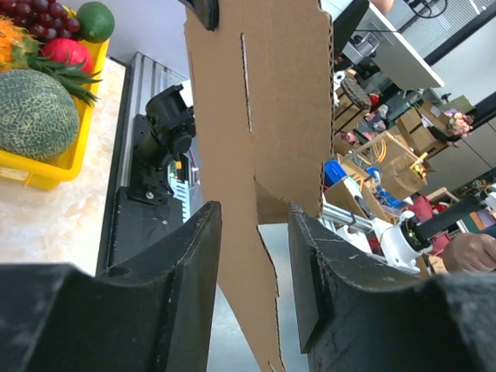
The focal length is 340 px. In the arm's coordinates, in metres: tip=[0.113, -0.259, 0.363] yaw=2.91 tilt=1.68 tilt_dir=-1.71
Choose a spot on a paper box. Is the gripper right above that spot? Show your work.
Paper box: pixel (261, 69)
Going straight down, the gripper lands at: (253, 207)
Error right in the picture ~ -0.035 m, ignoring height (the point only appears right of the landing spot because of the viewpoint)
Error up in the picture ~ 0.009 m
Picture right, in the arm's axes = (cos(yaw), sin(yaw)) = (cos(2.91), sin(2.91)) = (-0.973, 0.230)
Picture up, in the arm's axes = (-sin(yaw), cos(yaw)) = (-0.230, -0.973)
Move = error right * picture right + error up * picture up = -0.035 * (-0.973, 0.230) + 0.009 * (-0.230, -0.973) = (0.032, -0.017) m
Target = tip + move = (0.113, -0.259) + (0.032, -0.017) = (0.145, -0.276) m
Length of the move = sqrt(0.032**2 + (-0.017)**2) = 0.036 m
Lined up (within 0.02 m)? 0.036 >= 0.02, so no
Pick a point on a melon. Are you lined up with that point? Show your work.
Melon: pixel (23, 111)
Going straight down, the gripper lands at: (253, 207)
Error right in the picture ~ -0.153 m
Error up in the picture ~ 0.222 m
Picture right, in the arm's axes = (cos(yaw), sin(yaw)) = (cos(2.91), sin(2.91)) = (-0.973, 0.230)
Picture up, in the arm's axes = (-sin(yaw), cos(yaw)) = (-0.230, -0.973)
Move = error right * picture right + error up * picture up = -0.153 * (-0.973, 0.230) + 0.222 * (-0.230, -0.973) = (0.098, -0.251) m
Target = tip + move = (0.113, -0.259) + (0.098, -0.251) = (0.211, -0.510) m
Length of the move = sqrt(0.098**2 + (-0.251)**2) = 0.269 m
Lined up (within 0.02 m)? 0.269 >= 0.02, so no
